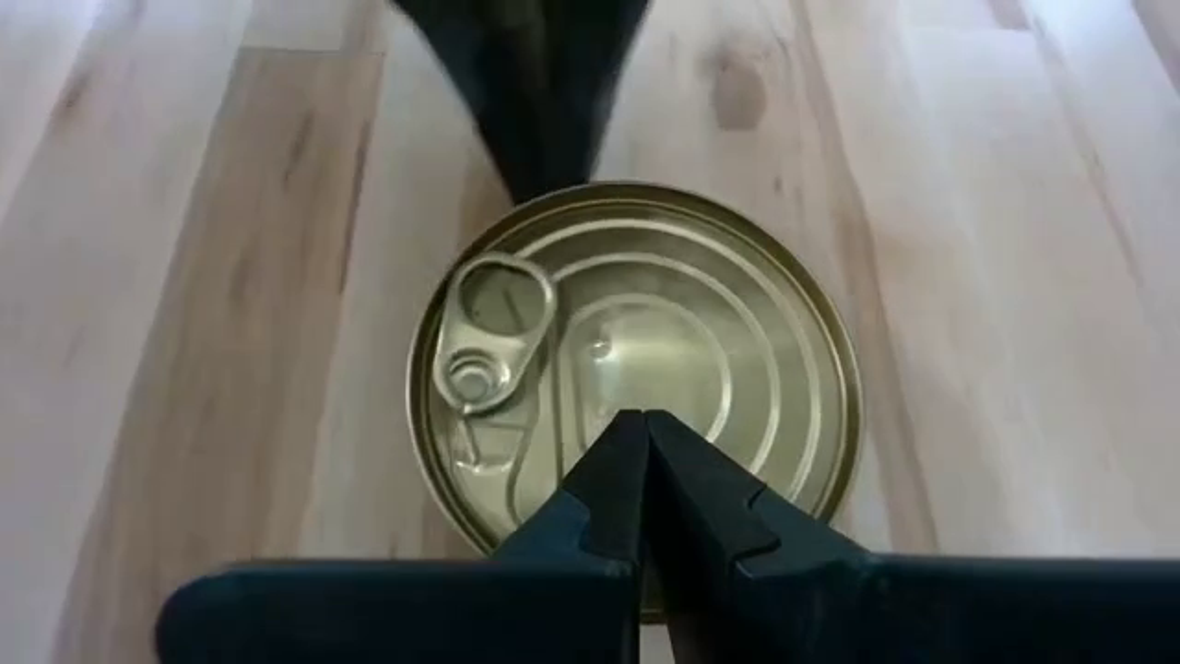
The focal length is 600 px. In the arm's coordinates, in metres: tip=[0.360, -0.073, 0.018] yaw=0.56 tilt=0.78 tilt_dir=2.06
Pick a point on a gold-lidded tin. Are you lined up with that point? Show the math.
Gold-lidded tin: at (697, 332)
Going straight down, the gripper lands at: (627, 477)
Offset right in the picture ≈ 0.012 m
Offset up in the picture ≈ 0.025 m
Picture right, in the arm's axes = (cos(yaw), sin(yaw)) = (cos(0.56), sin(0.56)) = (0.847, 0.531)
Picture up, in the arm's axes = (-sin(yaw), cos(yaw)) = (-0.531, 0.847)
Move = offset right * picture right + offset up * picture up = 0.012 * (0.847, 0.531) + 0.025 * (-0.531, 0.847) = (-0.003, 0.028) m
Target = tip + move = (0.360, -0.073) + (-0.003, 0.028) = (0.357, -0.045) m
Length of the move = sqrt((-0.003)^2 + 0.028^2) = 0.028 m
Lined up (within 0.02 m)? 0.028 >= 0.02, so no
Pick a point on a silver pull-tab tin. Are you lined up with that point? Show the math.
Silver pull-tab tin: at (482, 356)
Going straight down, the gripper lands at: (627, 477)
Offset right in the picture ≈ -0.031 m
Offset up in the picture ≈ 0.016 m
Picture right, in the arm's axes = (cos(yaw), sin(yaw)) = (cos(0.56), sin(0.56)) = (0.847, 0.531)
Picture up, in the arm's axes = (-sin(yaw), cos(yaw)) = (-0.531, 0.847)
Move = offset right * picture right + offset up * picture up = -0.031 * (0.847, 0.531) + 0.016 * (-0.531, 0.847) = (-0.035, -0.003) m
Target = tip + move = (0.360, -0.073) + (-0.035, -0.003) = (0.325, -0.076) m
Length of the move = sqrt((-0.035)^2 + (-0.003)^2) = 0.035 m
Lined up (within 0.02 m)? 0.035 >= 0.02, so no
